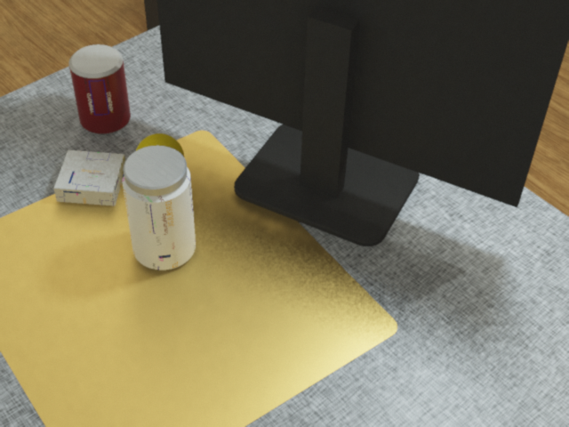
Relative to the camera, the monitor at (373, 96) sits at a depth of 1.082 m.
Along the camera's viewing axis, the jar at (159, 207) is 1.029 m out.
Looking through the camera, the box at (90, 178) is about 1.189 m away.
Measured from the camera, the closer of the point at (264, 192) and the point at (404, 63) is the point at (404, 63).
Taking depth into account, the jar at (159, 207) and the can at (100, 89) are 0.278 m apart.
